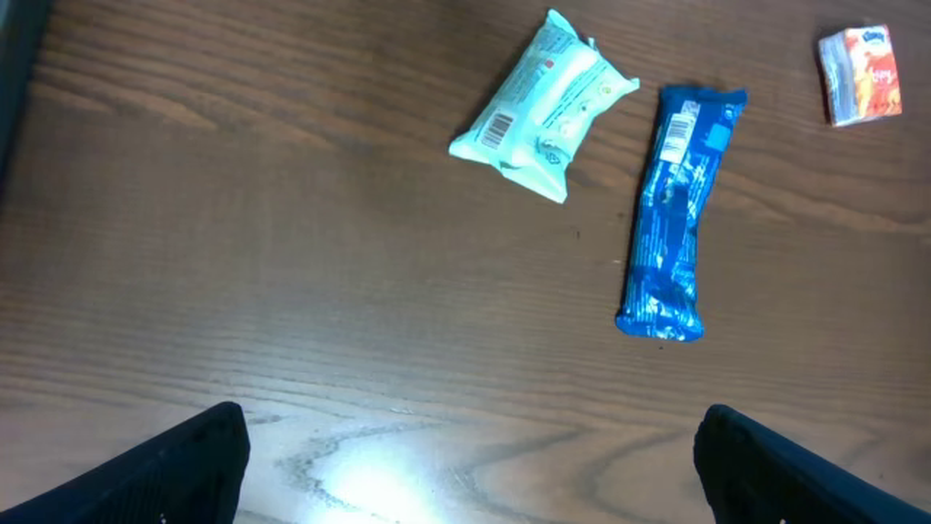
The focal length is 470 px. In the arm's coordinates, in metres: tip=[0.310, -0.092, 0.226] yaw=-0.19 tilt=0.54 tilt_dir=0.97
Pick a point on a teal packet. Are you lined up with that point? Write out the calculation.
Teal packet: pixel (563, 85)
Going straight down, the gripper lands at: (387, 322)
Error right in the picture ≈ 0.112 m
Error up in the picture ≈ 0.161 m
Picture right, in the arm's axes = (cos(yaw), sin(yaw)) = (cos(-0.19), sin(-0.19)) = (0.982, -0.189)
Picture up, in the arm's axes = (-sin(yaw), cos(yaw)) = (0.189, 0.982)
Move = error right * picture right + error up * picture up = 0.112 * (0.982, -0.189) + 0.161 * (0.189, 0.982) = (0.140, 0.137) m
Target = tip + move = (0.310, -0.092) + (0.140, 0.137) = (0.450, 0.045) m
Length of the move = sqrt(0.140^2 + 0.137^2) = 0.196 m
Lined up (within 0.02 m)? 0.196 >= 0.02, so no
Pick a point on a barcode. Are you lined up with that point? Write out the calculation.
Barcode: pixel (502, 121)
Going straight down, the gripper lands at: (387, 322)
Error right in the picture ≈ 0.070 m
Error up in the picture ≈ 0.134 m
Picture right, in the arm's axes = (cos(yaw), sin(yaw)) = (cos(-0.19), sin(-0.19)) = (0.982, -0.189)
Picture up, in the arm's axes = (-sin(yaw), cos(yaw)) = (0.189, 0.982)
Move = error right * picture right + error up * picture up = 0.070 * (0.982, -0.189) + 0.134 * (0.189, 0.982) = (0.094, 0.118) m
Target = tip + move = (0.310, -0.092) + (0.094, 0.118) = (0.404, 0.026) m
Length of the move = sqrt(0.094^2 + 0.118^2) = 0.151 m
Lined up (within 0.02 m)? 0.151 >= 0.02, so no
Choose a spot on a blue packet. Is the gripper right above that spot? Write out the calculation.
Blue packet: pixel (700, 111)
Going straight down, the gripper lands at: (387, 322)
Error right in the picture ≈ 0.220 m
Error up in the picture ≈ 0.154 m
Picture right, in the arm's axes = (cos(yaw), sin(yaw)) = (cos(-0.19), sin(-0.19)) = (0.982, -0.189)
Picture up, in the arm's axes = (-sin(yaw), cos(yaw)) = (0.189, 0.982)
Move = error right * picture right + error up * picture up = 0.220 * (0.982, -0.189) + 0.154 * (0.189, 0.982) = (0.245, 0.110) m
Target = tip + move = (0.310, -0.092) + (0.245, 0.110) = (0.555, 0.018) m
Length of the move = sqrt(0.245^2 + 0.110^2) = 0.269 m
Lined up (within 0.02 m)? 0.269 >= 0.02, so no
